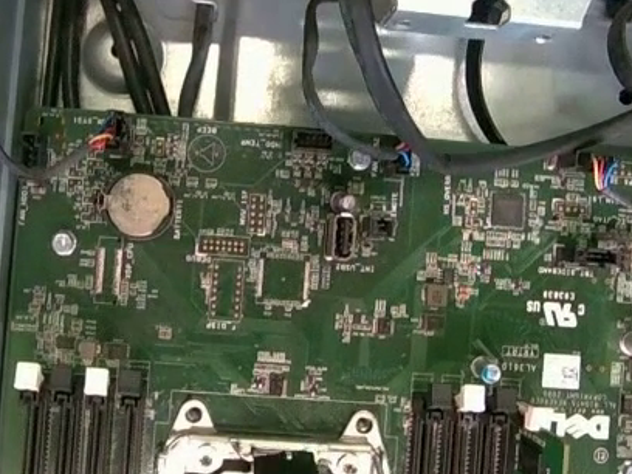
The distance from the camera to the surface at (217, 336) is 19.9cm.
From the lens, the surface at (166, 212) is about 19.1cm away.
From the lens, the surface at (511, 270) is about 21.5cm away.
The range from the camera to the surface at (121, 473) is 19.2cm.
